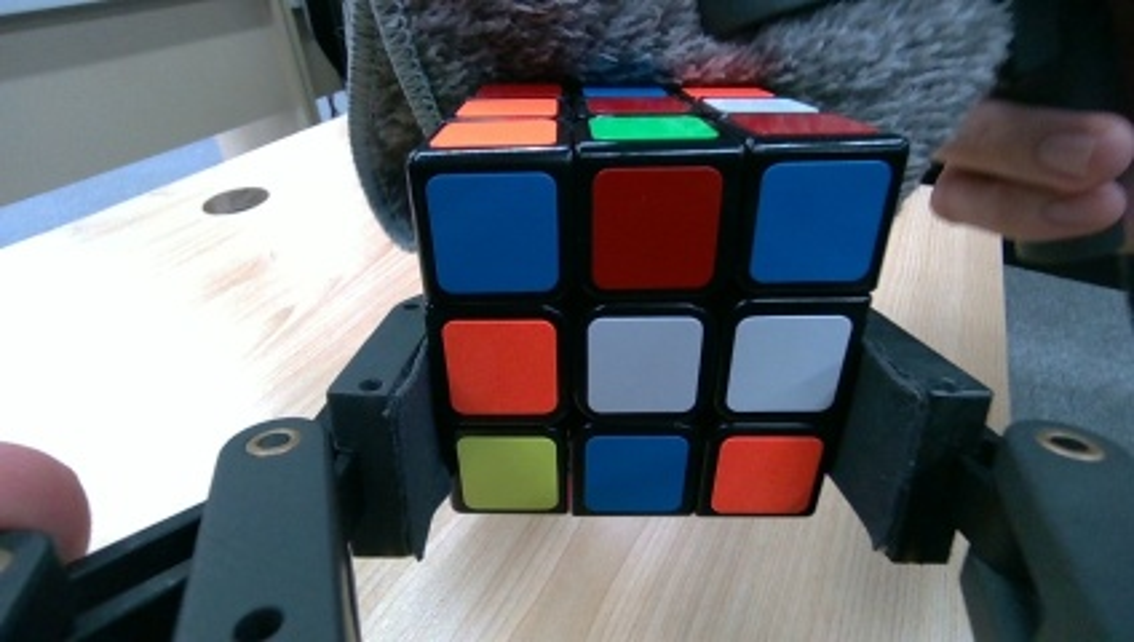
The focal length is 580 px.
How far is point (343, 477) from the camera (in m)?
0.070
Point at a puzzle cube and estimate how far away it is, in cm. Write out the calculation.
Pixel: (645, 322)
Opposite edges: (429, 300), (867, 300)
Apparent size = 867 - 429 = 438 px
Real size: about 5.9 cm
Distance from the camera = focal length * real size / apparent size = 580 * 5.9 / 438 = 7.8 cm
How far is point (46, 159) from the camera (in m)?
1.278
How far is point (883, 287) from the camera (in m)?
0.332
